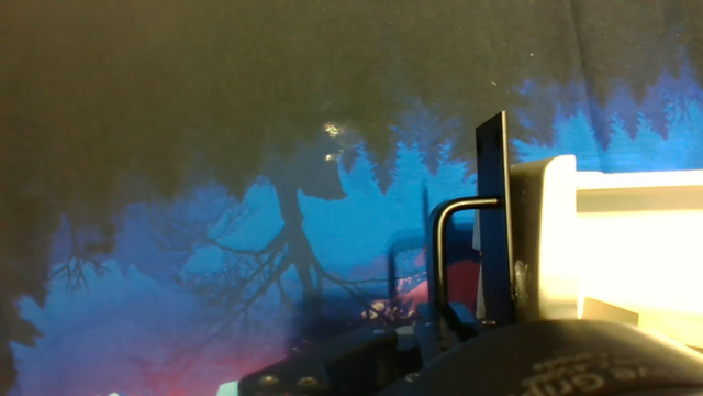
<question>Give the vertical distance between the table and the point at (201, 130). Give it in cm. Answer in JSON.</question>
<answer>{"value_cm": 0.0}</answer>
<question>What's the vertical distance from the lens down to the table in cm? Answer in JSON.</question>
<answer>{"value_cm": 36.7}</answer>
